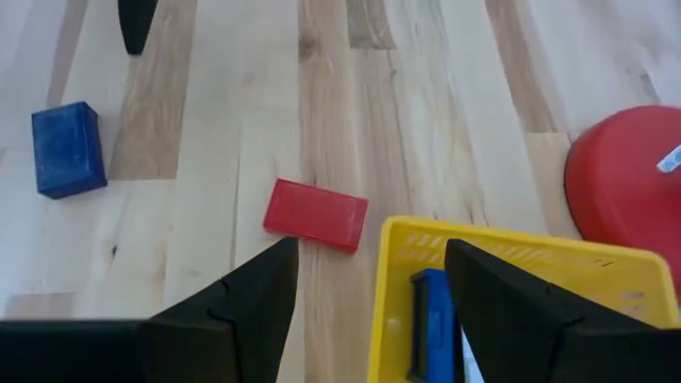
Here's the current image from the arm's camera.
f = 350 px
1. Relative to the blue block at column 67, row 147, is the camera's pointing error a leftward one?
no
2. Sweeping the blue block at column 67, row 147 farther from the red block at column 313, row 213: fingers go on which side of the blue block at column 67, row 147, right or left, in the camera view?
right
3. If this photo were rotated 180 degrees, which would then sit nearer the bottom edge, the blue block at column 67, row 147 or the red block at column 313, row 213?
the blue block
